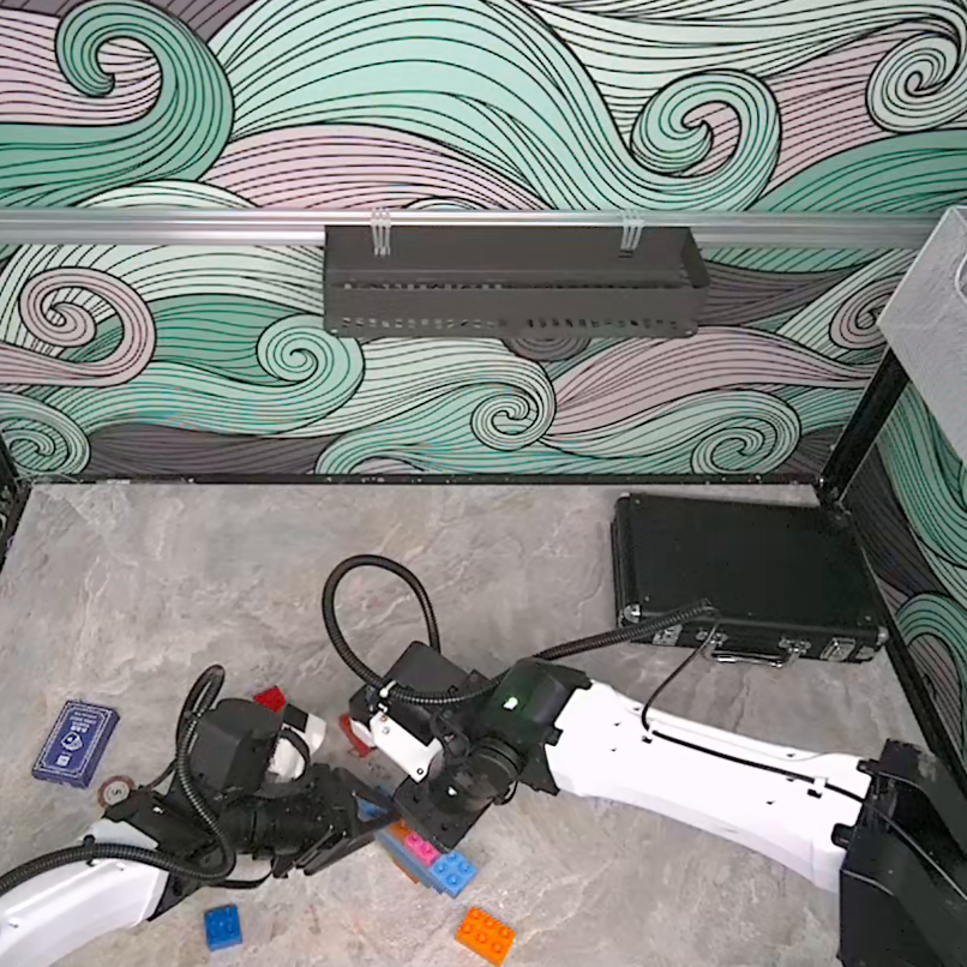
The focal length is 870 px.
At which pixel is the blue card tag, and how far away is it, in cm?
(72, 751), 94.5 cm
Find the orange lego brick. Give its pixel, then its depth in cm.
(479, 931), 82.8 cm
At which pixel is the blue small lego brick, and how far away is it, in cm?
(224, 930), 83.5 cm
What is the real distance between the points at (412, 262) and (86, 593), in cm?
57.3
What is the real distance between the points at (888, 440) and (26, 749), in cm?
114.5
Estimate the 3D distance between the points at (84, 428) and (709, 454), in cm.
88.6
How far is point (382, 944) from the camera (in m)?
0.838
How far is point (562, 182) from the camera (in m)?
0.953
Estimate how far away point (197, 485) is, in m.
1.249
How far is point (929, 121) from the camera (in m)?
0.899
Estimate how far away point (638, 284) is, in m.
0.970
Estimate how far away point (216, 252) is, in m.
1.024
